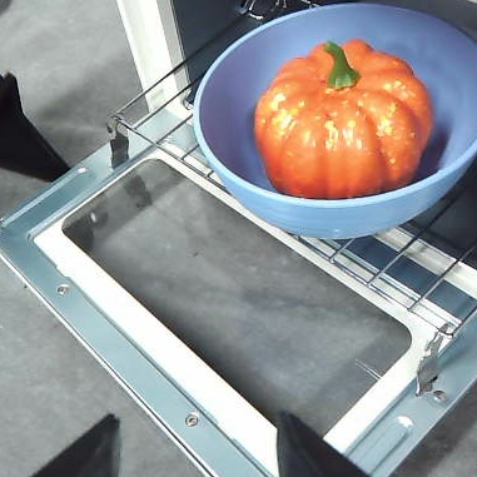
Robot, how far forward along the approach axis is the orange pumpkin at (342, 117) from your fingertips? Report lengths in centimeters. Roughly 15.3 centimeters.
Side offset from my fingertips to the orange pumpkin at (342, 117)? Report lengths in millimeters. It's 63 millimeters right.
